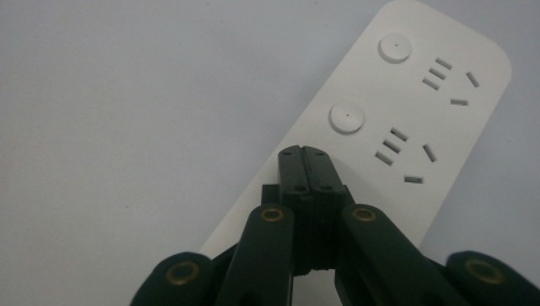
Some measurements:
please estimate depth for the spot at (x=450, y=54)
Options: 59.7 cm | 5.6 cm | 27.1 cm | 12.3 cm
12.3 cm
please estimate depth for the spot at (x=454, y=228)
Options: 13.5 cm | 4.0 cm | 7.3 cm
13.5 cm
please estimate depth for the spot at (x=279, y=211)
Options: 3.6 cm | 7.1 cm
7.1 cm
